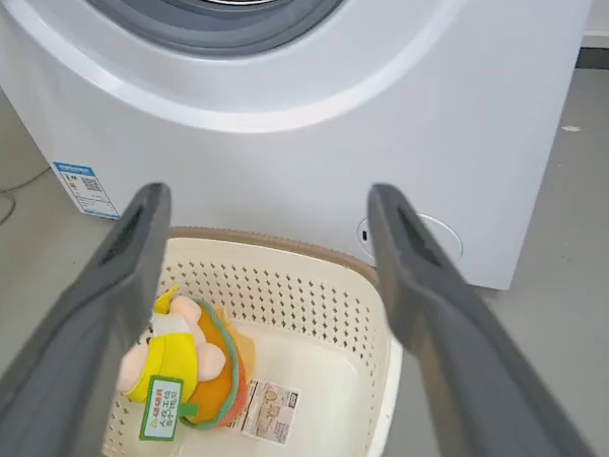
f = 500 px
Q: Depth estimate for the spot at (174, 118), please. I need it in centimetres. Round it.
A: approx. 52 cm
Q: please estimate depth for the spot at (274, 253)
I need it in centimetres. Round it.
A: approx. 52 cm
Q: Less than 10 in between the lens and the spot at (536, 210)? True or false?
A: false
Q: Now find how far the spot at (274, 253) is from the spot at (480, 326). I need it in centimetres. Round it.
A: approx. 44 cm
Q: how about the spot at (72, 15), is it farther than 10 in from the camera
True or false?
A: true
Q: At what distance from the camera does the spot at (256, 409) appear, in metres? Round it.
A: approx. 0.55 m
